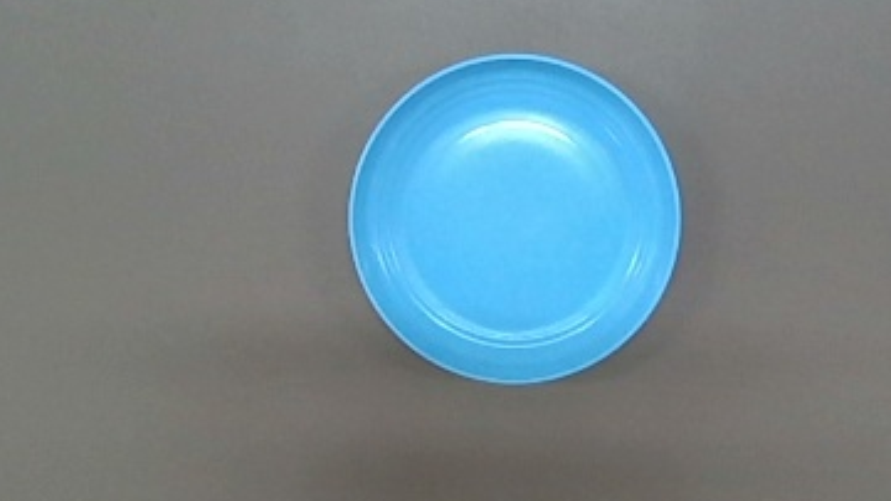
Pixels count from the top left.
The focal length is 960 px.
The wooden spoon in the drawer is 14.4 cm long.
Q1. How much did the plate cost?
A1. The photo can't tell us what the plate cost.

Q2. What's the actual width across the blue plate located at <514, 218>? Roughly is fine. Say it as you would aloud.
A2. Twenty centimetres.

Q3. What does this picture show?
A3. A round, shiny blue plate sits on a plain grey surface, seen from above.

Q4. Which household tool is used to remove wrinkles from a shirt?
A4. An iron

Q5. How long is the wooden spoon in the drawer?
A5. The wooden spoon is 14.4 cm long.

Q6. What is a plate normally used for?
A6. Serving or holding food

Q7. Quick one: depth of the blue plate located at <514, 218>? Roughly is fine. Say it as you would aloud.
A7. Fifty-nine centimetres.

